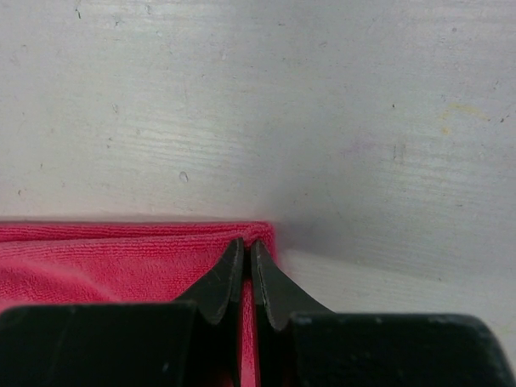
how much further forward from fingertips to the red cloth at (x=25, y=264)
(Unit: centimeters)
roughly 1.5cm

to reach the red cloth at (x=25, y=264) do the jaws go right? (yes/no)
no

